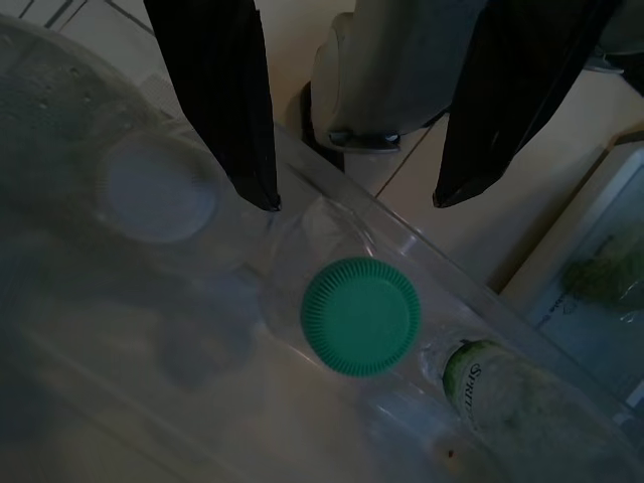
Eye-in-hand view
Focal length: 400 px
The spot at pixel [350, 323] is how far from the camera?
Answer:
Approximately 4.1 in.
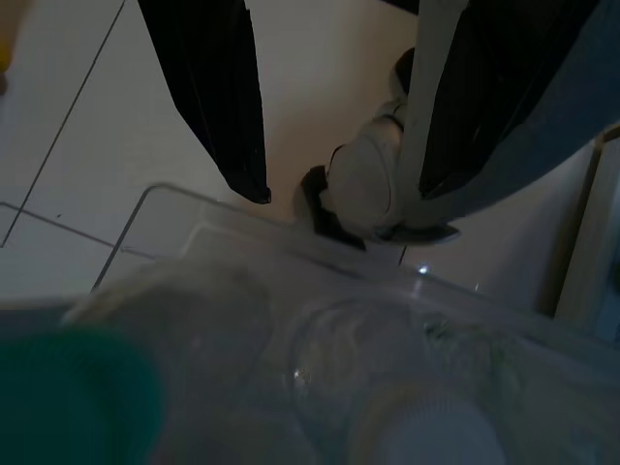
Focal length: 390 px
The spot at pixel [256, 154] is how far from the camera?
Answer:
Approximately 3.8 in.
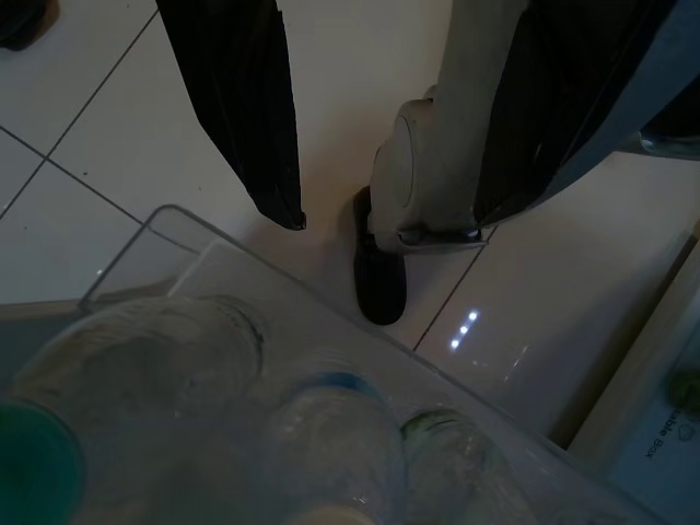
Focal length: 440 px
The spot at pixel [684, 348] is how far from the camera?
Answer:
Approximately 22.2 in.
